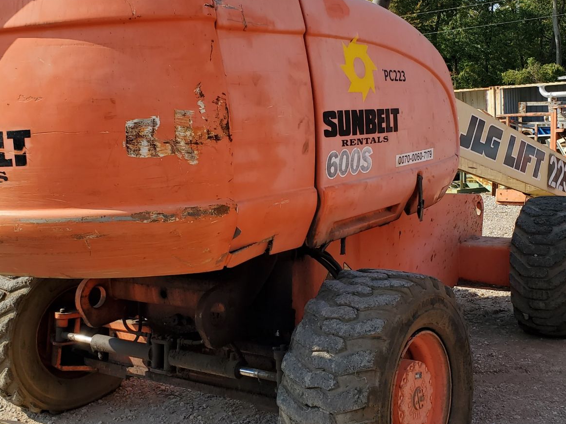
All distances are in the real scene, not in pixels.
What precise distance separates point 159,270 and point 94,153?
476 mm

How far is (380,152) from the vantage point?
3.12m

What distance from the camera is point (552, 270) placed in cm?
486

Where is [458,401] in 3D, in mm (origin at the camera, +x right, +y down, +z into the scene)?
(814, 877, 3205)

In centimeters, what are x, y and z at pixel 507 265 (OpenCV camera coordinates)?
(168, 40, 510)

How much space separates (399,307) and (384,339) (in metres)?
0.18

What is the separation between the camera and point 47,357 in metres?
3.94

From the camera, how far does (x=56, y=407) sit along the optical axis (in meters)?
4.04

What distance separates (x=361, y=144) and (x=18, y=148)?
1.43m

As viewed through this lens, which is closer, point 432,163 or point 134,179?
point 134,179

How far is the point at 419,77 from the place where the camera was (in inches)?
140

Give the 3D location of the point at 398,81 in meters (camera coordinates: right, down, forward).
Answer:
(0.57, -0.64, 3.30)

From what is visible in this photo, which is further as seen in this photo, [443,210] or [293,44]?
[443,210]

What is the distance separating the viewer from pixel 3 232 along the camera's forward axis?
7.65 ft

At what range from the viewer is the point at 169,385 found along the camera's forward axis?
3528 millimetres

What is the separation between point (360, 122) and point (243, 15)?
798mm

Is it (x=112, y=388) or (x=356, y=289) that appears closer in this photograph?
(x=356, y=289)

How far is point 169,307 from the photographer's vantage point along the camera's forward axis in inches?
134

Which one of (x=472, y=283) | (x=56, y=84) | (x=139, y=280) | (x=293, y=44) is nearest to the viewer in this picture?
(x=56, y=84)

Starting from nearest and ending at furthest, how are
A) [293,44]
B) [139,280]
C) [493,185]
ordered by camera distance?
1. [293,44]
2. [139,280]
3. [493,185]

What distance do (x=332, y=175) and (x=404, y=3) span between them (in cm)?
3767

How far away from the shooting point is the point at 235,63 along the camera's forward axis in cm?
236

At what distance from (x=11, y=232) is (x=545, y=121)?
45.9 ft
